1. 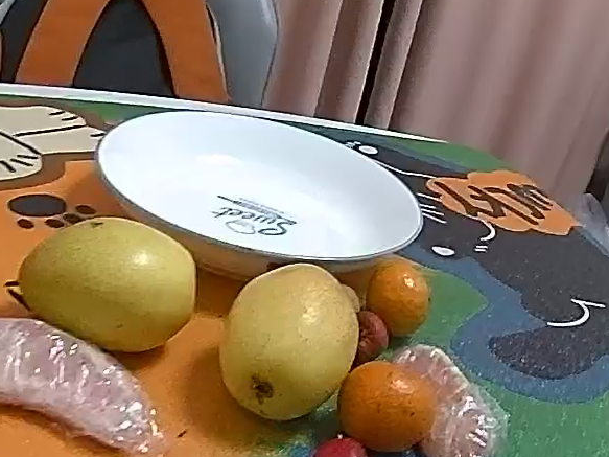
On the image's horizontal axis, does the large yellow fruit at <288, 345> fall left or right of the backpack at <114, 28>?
right

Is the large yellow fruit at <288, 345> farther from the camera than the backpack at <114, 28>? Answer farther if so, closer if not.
closer

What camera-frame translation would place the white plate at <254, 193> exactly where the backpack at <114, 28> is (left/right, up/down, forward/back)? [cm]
left by 15.1 centimeters / up by 26.7 centimeters / forward by 36.2 centimeters

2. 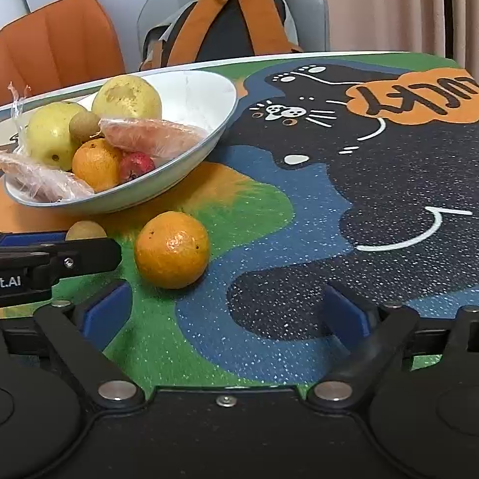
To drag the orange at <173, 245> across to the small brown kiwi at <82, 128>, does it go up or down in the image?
up

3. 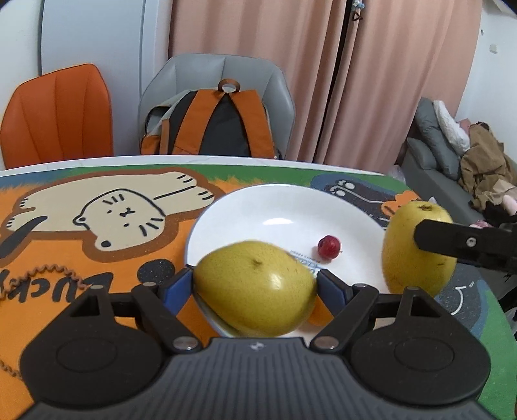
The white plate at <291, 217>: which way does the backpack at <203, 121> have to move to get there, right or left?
right

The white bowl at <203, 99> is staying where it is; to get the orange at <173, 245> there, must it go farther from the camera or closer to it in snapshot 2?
farther

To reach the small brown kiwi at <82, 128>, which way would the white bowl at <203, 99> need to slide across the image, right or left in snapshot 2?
left

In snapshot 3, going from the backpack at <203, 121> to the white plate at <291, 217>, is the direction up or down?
down

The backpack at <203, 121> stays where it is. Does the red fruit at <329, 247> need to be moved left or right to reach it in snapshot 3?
left

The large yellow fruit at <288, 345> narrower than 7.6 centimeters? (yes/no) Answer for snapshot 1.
yes

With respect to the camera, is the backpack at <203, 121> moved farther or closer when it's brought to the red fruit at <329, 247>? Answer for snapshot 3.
closer

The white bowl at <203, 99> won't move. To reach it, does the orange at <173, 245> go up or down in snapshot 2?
up

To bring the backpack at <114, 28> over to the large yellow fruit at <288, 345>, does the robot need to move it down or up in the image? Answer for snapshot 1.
down

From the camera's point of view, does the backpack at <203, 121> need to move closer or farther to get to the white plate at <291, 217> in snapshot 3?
closer

